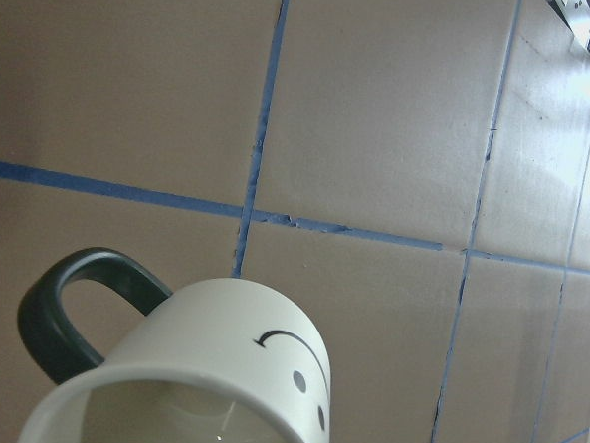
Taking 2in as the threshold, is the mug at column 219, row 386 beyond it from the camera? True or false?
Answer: True
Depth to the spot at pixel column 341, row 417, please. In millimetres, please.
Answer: 519
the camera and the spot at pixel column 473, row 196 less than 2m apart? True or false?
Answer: True
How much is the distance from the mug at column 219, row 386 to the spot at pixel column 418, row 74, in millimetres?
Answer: 485
